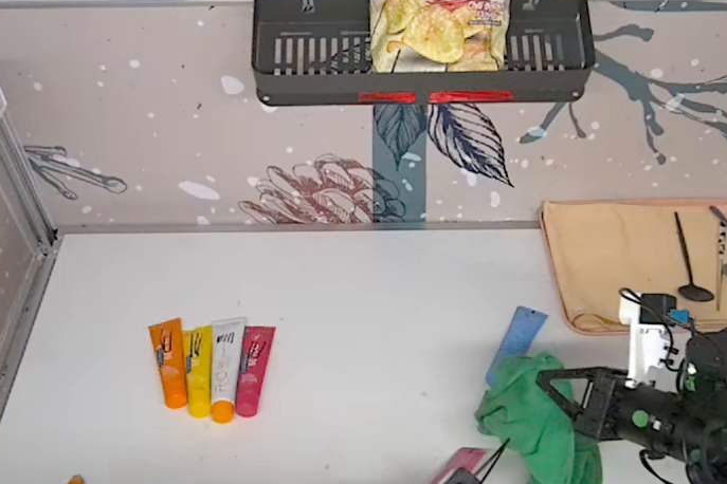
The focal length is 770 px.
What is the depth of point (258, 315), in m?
1.121
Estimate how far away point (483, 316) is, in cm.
111.8
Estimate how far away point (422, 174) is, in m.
1.229
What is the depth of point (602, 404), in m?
0.718
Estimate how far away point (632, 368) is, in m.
0.734
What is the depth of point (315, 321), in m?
1.113
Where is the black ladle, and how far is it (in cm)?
(693, 292), 114.2 cm
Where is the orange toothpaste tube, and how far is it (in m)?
(168, 338), 1.087 m
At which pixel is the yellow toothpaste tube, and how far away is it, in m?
(198, 342), 1.082 m
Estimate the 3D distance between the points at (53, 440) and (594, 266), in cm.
80.8
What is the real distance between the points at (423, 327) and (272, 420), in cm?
25.5
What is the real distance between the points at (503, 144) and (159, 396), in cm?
63.5
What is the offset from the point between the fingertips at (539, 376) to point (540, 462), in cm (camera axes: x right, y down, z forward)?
0.1, 9.1, 0.0
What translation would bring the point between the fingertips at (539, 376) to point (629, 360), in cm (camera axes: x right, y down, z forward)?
6.9, -2.4, -8.0
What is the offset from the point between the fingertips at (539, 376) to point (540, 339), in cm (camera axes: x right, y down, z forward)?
6.3, -2.2, 28.0
